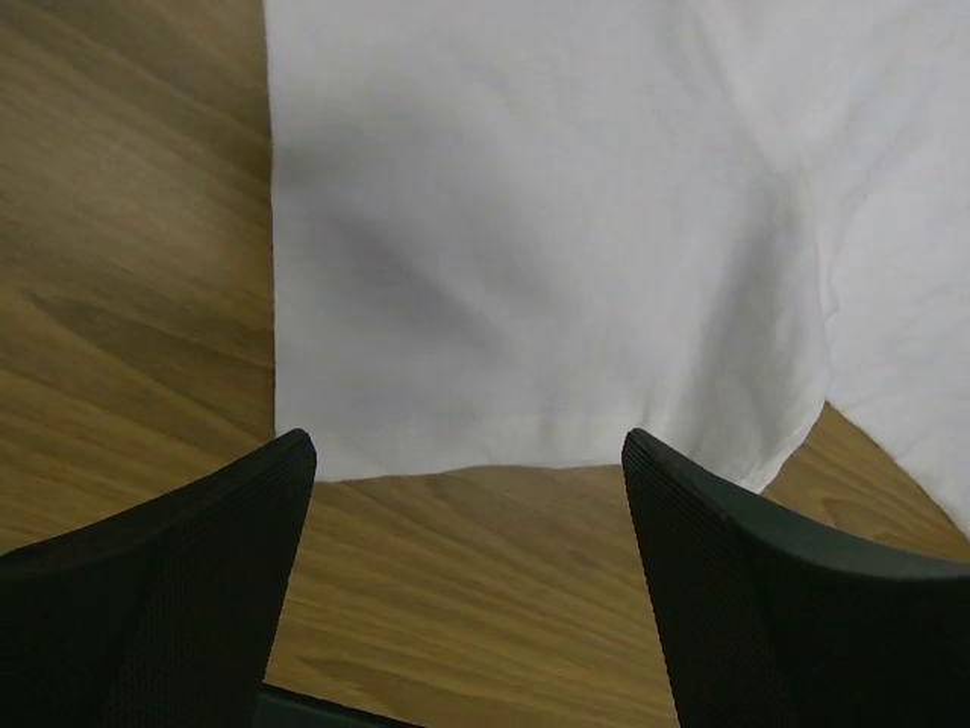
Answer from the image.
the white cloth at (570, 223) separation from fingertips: 7.5 cm
